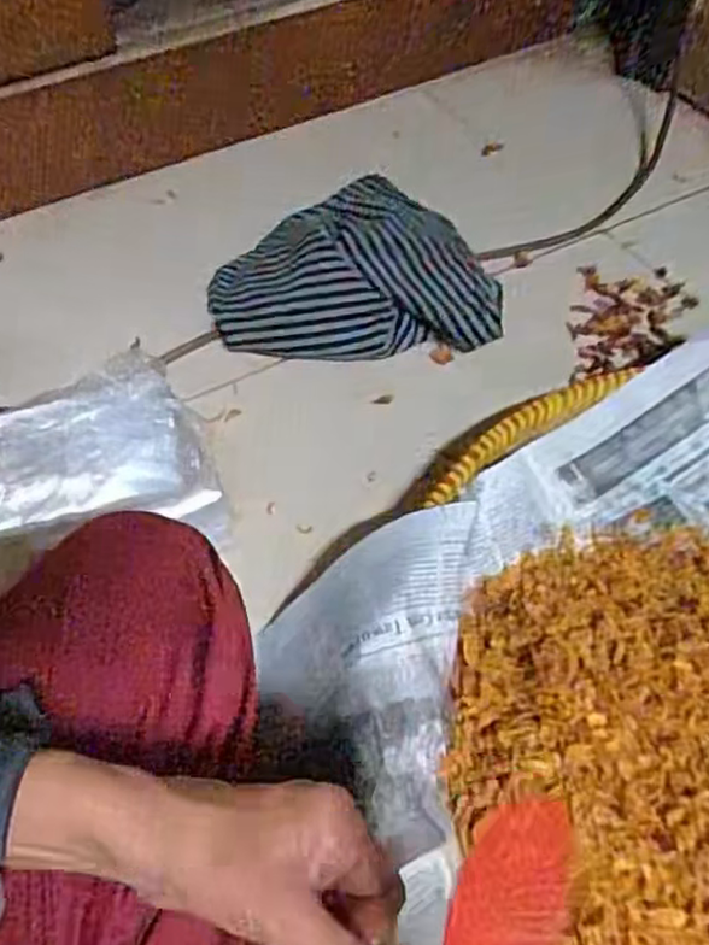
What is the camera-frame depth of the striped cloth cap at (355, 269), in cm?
73.6
